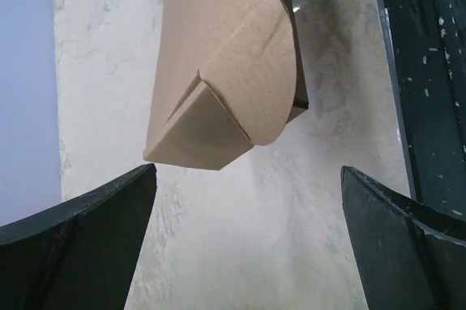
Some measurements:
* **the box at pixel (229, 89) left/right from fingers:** Left 4 millimetres.
